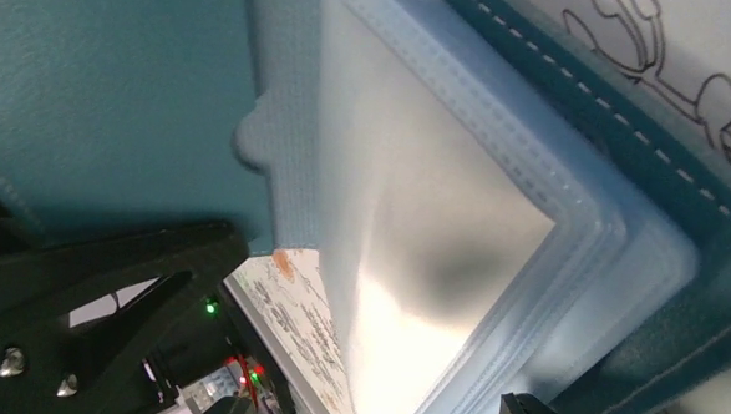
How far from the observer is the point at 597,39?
6.3 centimetres

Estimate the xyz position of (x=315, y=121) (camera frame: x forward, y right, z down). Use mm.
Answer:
(113, -10, -18)

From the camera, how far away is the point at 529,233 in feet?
0.22

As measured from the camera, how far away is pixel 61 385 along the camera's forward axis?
0.15 m

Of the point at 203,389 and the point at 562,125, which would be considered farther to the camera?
the point at 203,389

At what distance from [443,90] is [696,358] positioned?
0.05 metres

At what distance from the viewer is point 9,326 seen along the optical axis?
12.1 cm

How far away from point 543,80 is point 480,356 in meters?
0.05

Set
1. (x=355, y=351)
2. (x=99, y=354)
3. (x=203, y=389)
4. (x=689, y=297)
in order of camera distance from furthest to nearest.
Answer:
(x=203, y=389)
(x=99, y=354)
(x=355, y=351)
(x=689, y=297)

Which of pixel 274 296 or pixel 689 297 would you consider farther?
pixel 274 296

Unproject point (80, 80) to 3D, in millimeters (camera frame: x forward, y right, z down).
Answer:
(93, -49, -21)

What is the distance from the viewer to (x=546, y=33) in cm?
6.6

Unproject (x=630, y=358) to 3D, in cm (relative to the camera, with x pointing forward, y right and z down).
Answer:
(7.2, 3.7, 2.1)

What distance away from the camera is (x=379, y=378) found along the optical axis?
11.8cm

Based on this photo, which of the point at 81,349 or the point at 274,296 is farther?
the point at 274,296

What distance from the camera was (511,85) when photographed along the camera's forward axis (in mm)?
66

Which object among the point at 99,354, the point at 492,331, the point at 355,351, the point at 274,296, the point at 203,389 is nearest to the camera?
the point at 492,331

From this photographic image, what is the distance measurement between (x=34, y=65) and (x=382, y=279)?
69 millimetres

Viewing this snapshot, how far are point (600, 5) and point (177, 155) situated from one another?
8.5cm

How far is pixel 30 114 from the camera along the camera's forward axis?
9.3 centimetres

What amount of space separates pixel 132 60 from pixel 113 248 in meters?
0.05

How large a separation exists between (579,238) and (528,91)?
1.9 centimetres

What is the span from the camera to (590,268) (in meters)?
0.06
